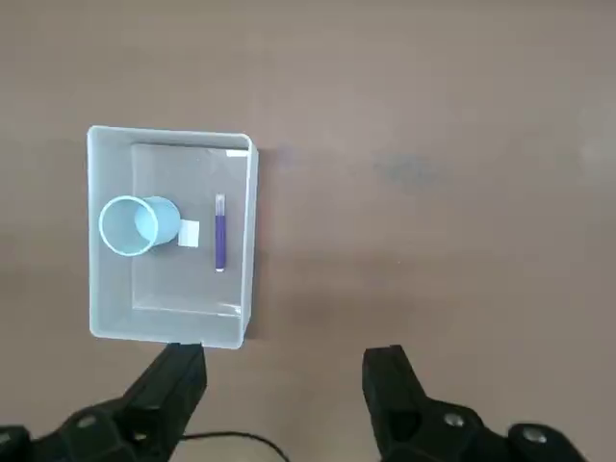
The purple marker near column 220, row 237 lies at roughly 64.4cm from the camera.
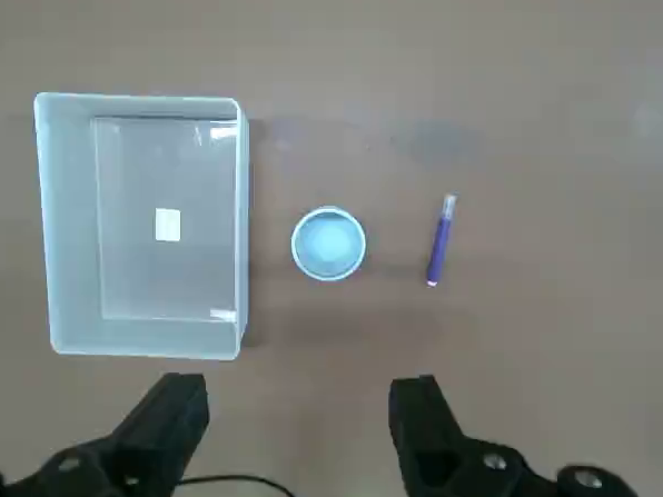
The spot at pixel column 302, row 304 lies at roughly 63.9cm from the camera.
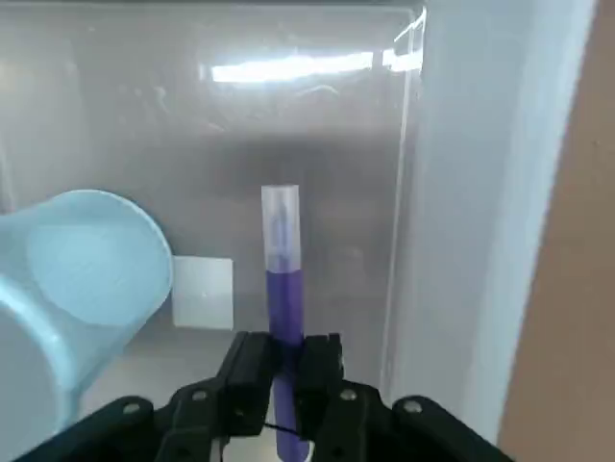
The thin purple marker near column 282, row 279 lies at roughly 13.7cm from the camera.
